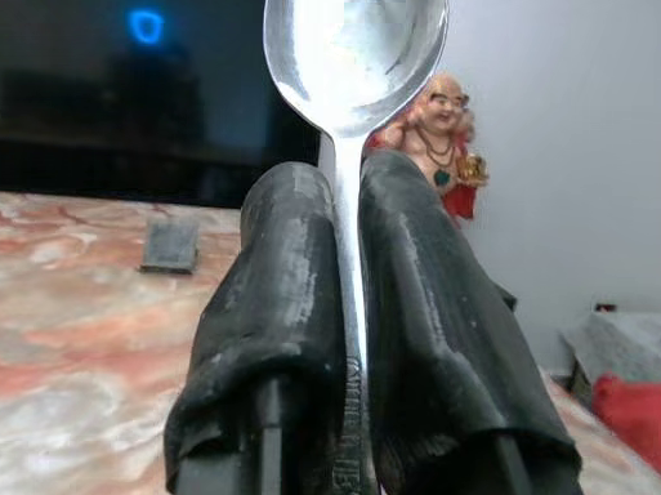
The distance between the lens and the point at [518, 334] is 76 millimetres.
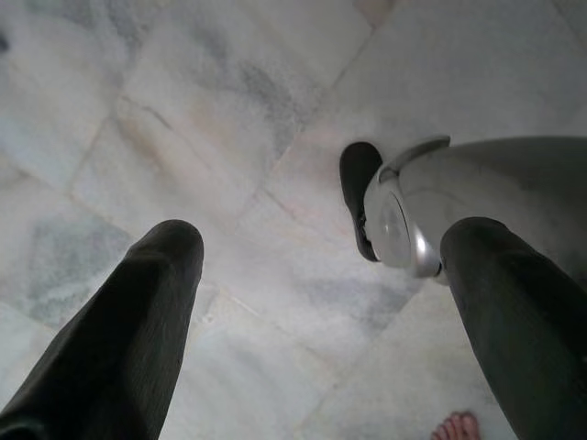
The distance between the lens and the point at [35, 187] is 623 millimetres.
